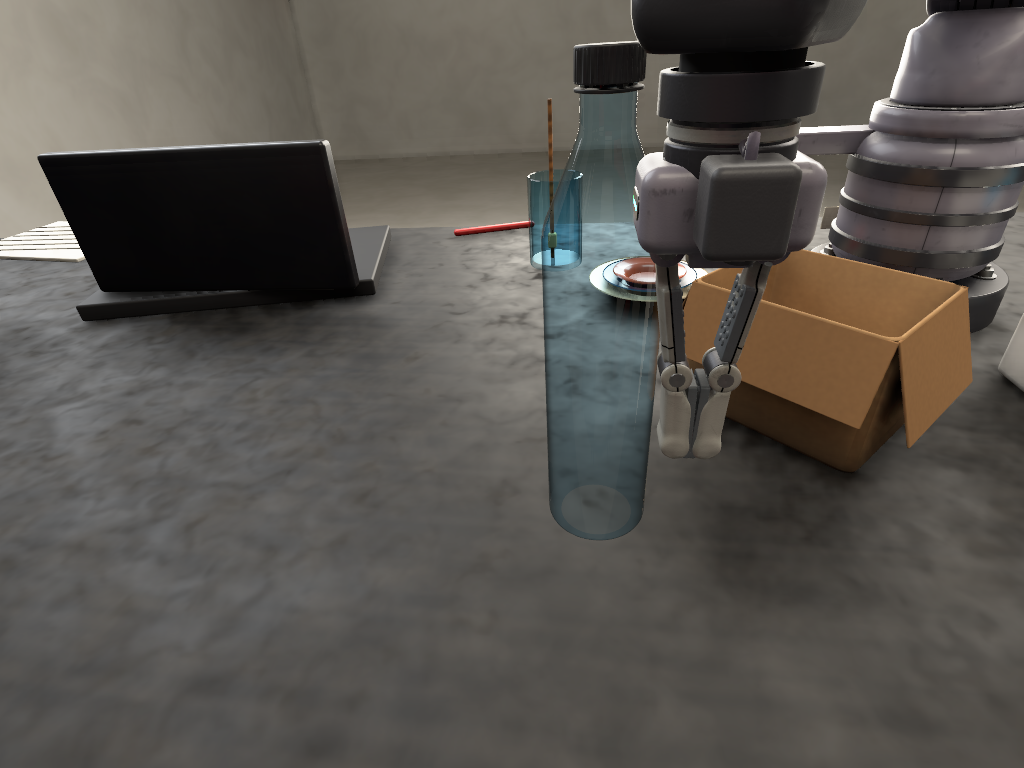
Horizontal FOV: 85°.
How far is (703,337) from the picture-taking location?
18.51 inches

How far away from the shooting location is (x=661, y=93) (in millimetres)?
167

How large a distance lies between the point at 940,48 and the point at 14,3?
4344 mm

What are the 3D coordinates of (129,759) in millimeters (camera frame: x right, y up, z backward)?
(-198, -195, -289)

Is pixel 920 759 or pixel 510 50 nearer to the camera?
pixel 920 759

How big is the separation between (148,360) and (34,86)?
3721mm

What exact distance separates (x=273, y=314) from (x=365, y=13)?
20.936 ft

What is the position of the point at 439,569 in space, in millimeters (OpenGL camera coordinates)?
(-50, -127, -380)

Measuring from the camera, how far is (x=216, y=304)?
30.79 inches

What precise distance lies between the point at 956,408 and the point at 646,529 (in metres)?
0.327

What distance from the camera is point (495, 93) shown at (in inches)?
238.12

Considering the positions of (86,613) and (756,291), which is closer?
(756,291)

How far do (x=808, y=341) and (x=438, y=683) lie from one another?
0.340 meters

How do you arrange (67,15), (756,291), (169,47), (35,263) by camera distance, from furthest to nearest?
1. (169,47)
2. (67,15)
3. (35,263)
4. (756,291)

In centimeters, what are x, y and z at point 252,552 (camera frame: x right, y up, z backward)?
(-18.8, -12.2, -40.3)

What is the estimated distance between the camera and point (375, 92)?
6.175 meters

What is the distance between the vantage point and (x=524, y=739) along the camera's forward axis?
286 mm

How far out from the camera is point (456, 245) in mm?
968

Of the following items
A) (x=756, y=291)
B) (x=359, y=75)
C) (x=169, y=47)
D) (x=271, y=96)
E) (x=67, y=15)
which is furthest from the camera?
(x=359, y=75)

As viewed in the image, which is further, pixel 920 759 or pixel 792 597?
pixel 792 597

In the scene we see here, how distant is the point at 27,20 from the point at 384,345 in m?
4.024

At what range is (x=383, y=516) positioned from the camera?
0.426 meters

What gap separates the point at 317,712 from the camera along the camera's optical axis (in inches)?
11.94
